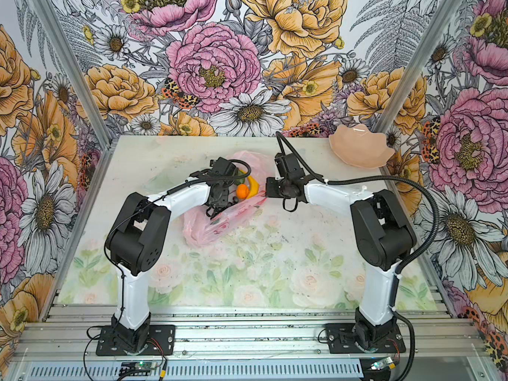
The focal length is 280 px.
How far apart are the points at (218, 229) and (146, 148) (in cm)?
53.8
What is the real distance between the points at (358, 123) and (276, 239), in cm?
64.4
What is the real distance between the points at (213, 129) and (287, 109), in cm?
32.8
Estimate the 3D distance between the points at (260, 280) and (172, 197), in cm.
44.3
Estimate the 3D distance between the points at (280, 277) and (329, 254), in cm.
18.0
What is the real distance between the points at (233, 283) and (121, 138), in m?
0.79
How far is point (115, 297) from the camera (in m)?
0.83
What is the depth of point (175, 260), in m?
0.90
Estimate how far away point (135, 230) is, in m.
0.54
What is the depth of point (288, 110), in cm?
116.3
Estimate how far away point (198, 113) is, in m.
1.18
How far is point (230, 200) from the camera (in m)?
1.04
